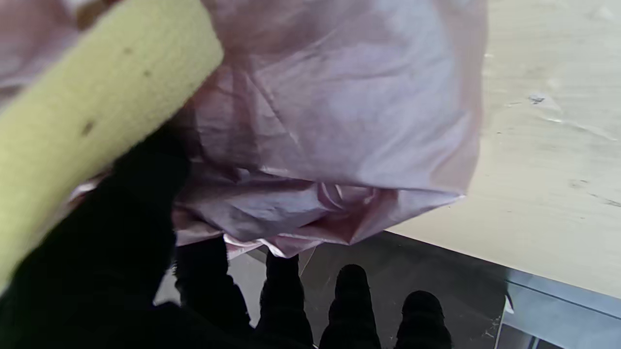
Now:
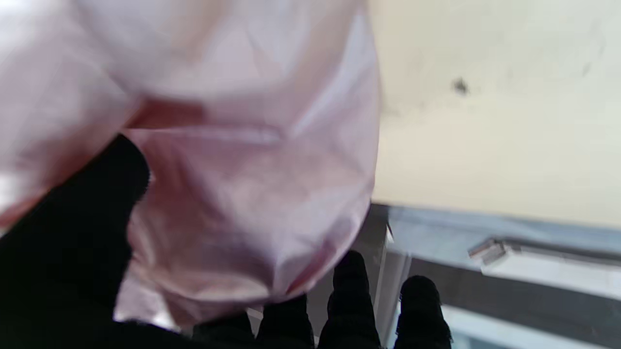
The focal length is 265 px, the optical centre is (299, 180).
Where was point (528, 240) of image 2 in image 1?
out of view
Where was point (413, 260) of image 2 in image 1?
[541, 341]
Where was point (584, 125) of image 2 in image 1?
out of view
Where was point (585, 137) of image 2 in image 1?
out of view
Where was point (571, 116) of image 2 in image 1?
out of view
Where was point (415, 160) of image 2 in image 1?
[591, 245]
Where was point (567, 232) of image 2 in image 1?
out of view
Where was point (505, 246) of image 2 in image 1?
out of view
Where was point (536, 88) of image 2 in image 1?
out of view
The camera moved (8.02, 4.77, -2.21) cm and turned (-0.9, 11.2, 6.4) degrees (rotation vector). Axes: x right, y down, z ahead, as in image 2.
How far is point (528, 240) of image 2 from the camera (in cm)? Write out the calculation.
Same point in image 1: out of view, so can't triangulate
Depth ≈ 35.5 cm
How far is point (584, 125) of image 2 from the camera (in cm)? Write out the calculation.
Same point in image 1: out of view, so can't triangulate
Depth ≈ 18.4 cm
